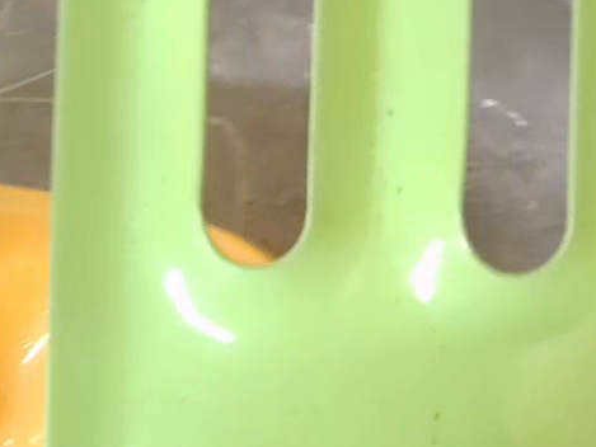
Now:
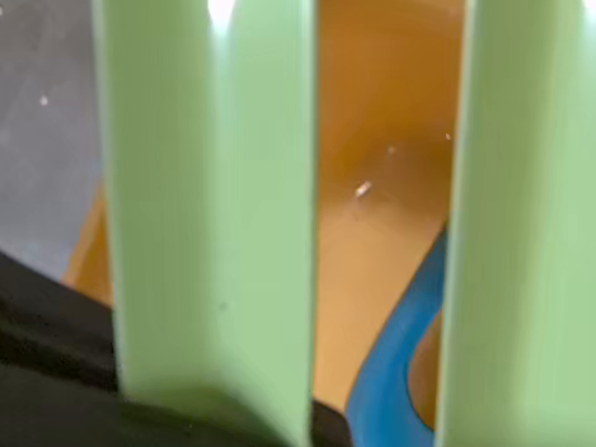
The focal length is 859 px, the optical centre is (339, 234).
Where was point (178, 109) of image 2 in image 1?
moved
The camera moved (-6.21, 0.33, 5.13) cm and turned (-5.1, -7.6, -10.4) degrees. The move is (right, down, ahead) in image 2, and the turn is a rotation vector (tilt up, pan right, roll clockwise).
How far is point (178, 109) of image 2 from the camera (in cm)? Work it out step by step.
Match in image 1: it moved, so can't triangulate
Depth by eye: about 7.1 cm
